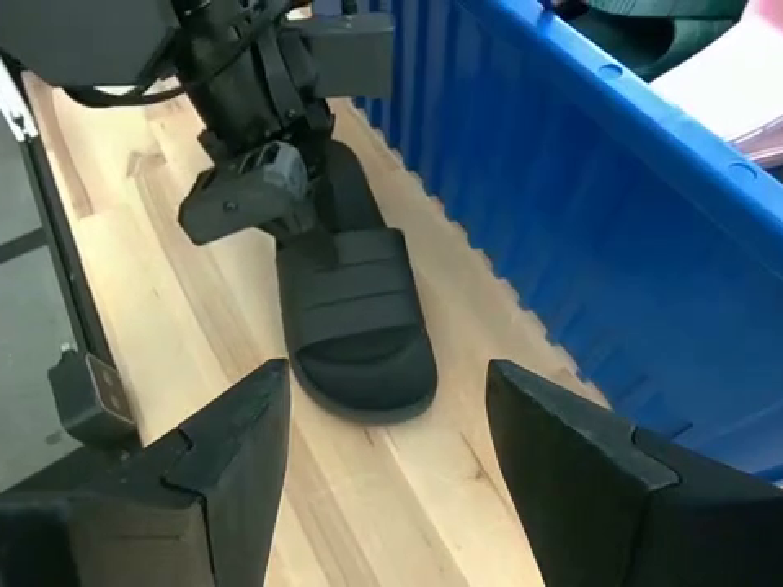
What's the approach-axis offset to the dark slide seen at (354, 318) from the fingertips? Reply in plain English.
The dark slide seen at (354, 318) lies ahead of the gripper tips, along the gripper axis, by 21.5 centimeters.
What left-right shift would put the TCP in line with the dark slide seen at (354, 318)? Reply in plain English.
Measured sideways from the fingers, the position of the dark slide seen at (354, 318) is 1.0 centimeters left.
